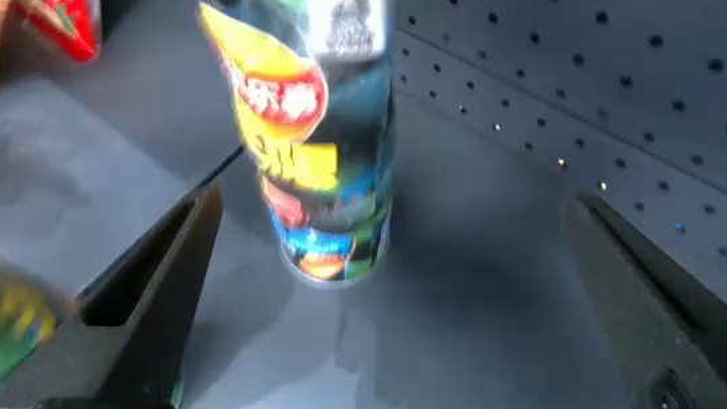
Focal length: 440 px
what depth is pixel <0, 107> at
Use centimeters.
32.2 cm
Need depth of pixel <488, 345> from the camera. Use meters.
0.239 m
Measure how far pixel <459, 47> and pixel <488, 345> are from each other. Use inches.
7.0 in
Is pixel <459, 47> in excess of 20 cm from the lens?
yes
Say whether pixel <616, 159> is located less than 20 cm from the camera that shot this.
no
